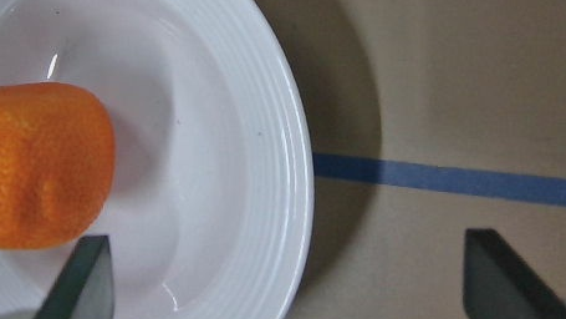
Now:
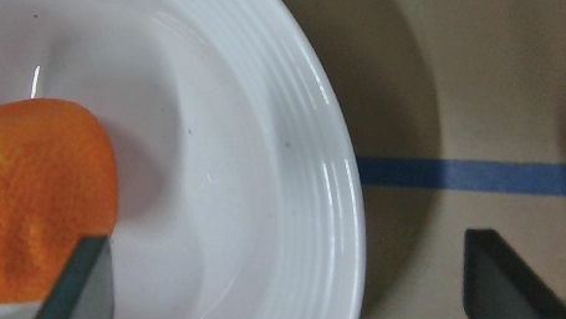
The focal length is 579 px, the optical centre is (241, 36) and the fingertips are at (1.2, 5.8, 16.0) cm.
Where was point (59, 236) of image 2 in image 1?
[66, 194]
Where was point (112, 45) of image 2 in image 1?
[120, 43]
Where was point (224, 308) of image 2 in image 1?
[192, 272]
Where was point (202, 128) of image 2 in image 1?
[189, 120]
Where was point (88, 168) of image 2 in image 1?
[94, 142]
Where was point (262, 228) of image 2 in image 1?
[232, 204]
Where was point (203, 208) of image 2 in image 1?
[183, 187]
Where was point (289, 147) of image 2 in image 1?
[260, 136]
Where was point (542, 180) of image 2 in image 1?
[455, 181]
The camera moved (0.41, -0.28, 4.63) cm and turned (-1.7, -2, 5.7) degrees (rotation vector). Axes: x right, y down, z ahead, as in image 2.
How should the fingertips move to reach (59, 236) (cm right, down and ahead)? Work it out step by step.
Same point in image 1: (66, 194)
Lens distortion: small
With the camera's turn undone = (66, 194) rotated by (1.7, 2, -5.7) degrees = (104, 190)
Disparity in y = 190 − 236 = -46 px
Pixels from centre = 190 − 36 = 154 px
Depth = (focal length × move down − pixels from centre × move ahead) / disparity = (579 × (-0.28) − 154 × 4.63) / (-46) = (-162.12 − 713.02) / (-46) = -875.14 / (-46) = 19.0 cm
Right of the camera = (x − centre x) × depth / focal length = (59 − 241) × 19.0 / 579 = -6.0 cm
Down from the camera = (y − centre y) × depth / focal length = (236 − 36) × 19.0 / 579 = 6.6 cm
From the fingertips = (right, down, depth) − fingertips = (-6.0, 6.6, 19.0) − (1.2, 5.8, 16.0) = (-7.2, 0.8, 3.0) cm
Between the fingers? no
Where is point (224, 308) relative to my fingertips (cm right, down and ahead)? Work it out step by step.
Same point in image 1: (192, 272)
Lens distortion: small
With the camera's turn undone = (192, 272) rotated by (1.7, 2, -5.7) degrees = (235, 254)
Disparity in y = 254 − 308 = -54 px
Pixels from centre = 254 − 36 = 218 px
Depth = (focal length × move down − pixels from centre × move ahead) / disparity = (579 × (-0.28) − 218 × 4.63) / (-54) = (-162.12 − 1009.34) / (-54) = -1171.46 / (-54) = 21.7 cm
Right of the camera = (x − centre x) × depth / focal length = (224 − 241) × 21.7 / 579 = -0.6 cm
Down from the camera = (y − centre y) × depth / focal length = (308 − 36) × 21.7 / 579 = 10.2 cm
From the fingertips = (right, down, depth) − fingertips = (-0.6, 10.2, 21.7) − (1.2, 5.8, 16.0) = (-1.8, 4.4, 5.7) cm
Between the fingers? no
